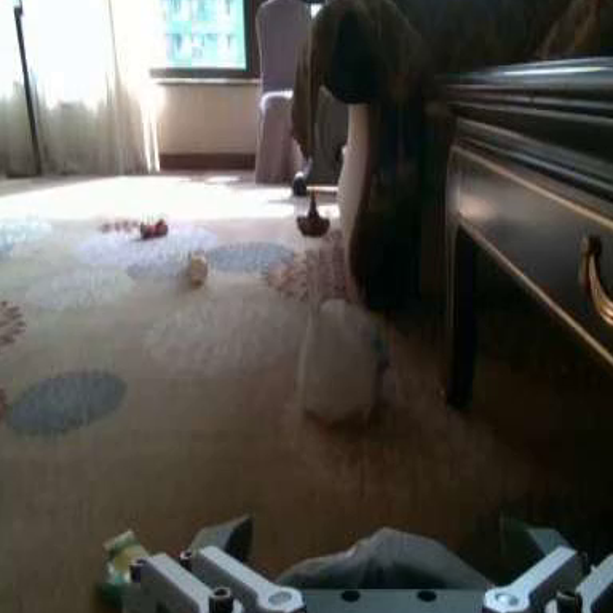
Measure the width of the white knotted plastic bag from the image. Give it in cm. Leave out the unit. 17.3
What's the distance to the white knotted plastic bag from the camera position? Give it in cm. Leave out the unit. 104.0
